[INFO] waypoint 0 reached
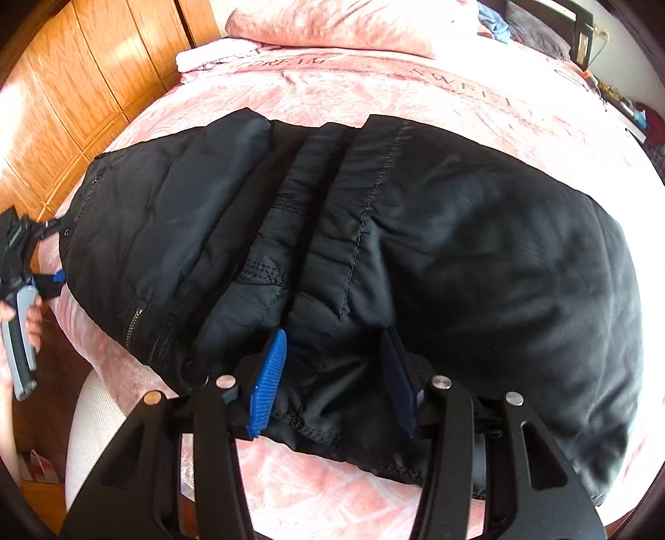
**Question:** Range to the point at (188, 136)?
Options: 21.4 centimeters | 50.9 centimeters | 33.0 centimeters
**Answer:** 21.4 centimeters

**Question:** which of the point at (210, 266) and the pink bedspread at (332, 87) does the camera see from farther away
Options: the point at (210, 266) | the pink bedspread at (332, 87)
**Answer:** the pink bedspread at (332, 87)

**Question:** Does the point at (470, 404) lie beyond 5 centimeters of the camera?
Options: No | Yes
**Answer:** Yes

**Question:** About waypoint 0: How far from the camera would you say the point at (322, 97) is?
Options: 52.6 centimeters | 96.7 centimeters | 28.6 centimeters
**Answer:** 28.6 centimeters

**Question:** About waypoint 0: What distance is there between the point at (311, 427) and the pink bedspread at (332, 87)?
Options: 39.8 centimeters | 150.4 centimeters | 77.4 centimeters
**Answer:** 39.8 centimeters

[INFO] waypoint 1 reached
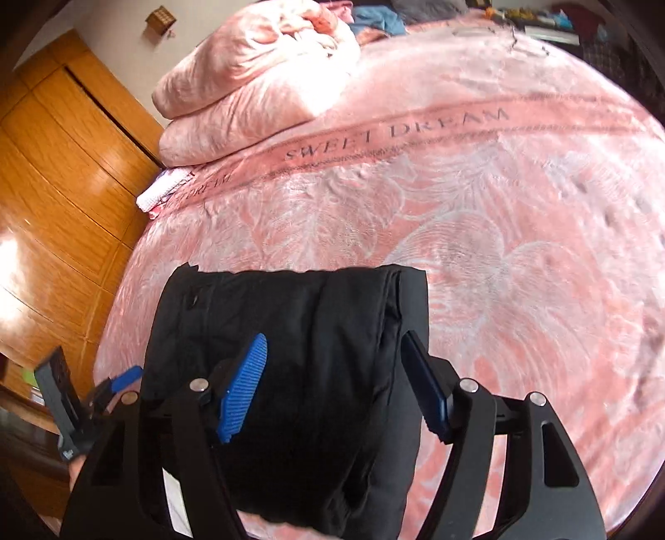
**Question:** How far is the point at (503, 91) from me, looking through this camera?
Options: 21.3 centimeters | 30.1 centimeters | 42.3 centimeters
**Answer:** 30.1 centimeters

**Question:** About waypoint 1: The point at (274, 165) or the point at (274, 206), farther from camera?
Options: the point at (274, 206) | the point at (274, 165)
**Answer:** the point at (274, 165)

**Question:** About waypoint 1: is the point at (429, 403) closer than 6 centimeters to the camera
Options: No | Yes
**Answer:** No

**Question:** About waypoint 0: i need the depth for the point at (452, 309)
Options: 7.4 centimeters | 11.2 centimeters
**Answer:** 11.2 centimeters

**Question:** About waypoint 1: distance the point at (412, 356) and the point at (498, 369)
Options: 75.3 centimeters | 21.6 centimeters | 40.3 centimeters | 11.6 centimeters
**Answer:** 11.6 centimeters

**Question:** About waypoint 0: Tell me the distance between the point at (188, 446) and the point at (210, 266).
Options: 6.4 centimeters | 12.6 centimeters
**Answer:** 12.6 centimeters

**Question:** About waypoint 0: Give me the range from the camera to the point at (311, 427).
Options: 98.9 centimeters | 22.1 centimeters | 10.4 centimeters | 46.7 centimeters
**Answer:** 10.4 centimeters

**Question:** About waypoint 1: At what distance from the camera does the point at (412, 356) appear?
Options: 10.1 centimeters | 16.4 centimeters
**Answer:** 10.1 centimeters

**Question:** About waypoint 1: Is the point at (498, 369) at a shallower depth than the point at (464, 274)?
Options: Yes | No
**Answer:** Yes

